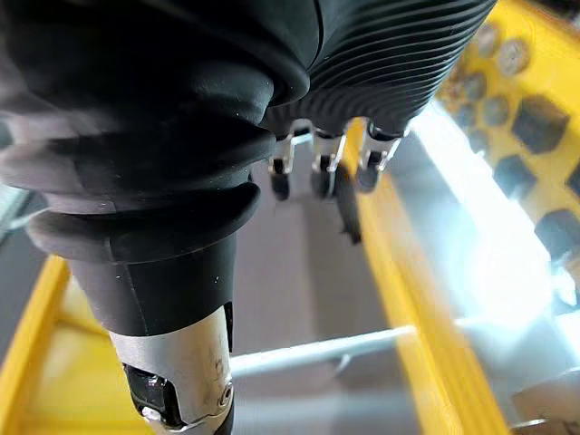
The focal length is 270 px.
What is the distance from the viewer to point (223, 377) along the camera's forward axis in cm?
8.9

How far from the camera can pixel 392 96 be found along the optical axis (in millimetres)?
110

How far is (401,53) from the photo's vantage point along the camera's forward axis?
8.9 centimetres

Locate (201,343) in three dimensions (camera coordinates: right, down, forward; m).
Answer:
(-0.023, 0.032, 0.077)

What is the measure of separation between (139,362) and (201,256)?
0.112 feet

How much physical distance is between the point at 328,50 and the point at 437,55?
3.9 centimetres

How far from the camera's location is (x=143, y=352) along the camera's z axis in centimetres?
7.2

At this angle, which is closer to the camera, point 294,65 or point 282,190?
point 294,65

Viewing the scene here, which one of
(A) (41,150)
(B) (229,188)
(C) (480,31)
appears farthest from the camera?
(C) (480,31)

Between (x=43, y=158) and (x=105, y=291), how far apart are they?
0.031 metres

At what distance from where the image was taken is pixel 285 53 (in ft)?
0.203

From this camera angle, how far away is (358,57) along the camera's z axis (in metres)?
0.089

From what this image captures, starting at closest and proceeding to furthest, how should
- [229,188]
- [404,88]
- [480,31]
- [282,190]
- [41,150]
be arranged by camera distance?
[41,150]
[229,188]
[404,88]
[282,190]
[480,31]

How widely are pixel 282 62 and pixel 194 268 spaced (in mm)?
53

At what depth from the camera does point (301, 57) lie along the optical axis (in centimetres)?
6.9

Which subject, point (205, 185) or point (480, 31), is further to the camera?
point (480, 31)

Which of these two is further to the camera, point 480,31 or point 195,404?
point 480,31

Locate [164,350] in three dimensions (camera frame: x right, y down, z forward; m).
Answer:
(-0.031, 0.032, 0.073)

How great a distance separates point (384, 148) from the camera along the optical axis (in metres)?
0.158

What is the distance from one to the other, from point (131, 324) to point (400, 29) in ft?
0.356

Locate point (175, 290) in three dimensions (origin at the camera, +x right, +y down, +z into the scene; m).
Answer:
(-0.026, 0.015, 0.066)

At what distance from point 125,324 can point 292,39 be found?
0.255 feet

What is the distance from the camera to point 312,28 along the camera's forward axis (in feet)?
0.207
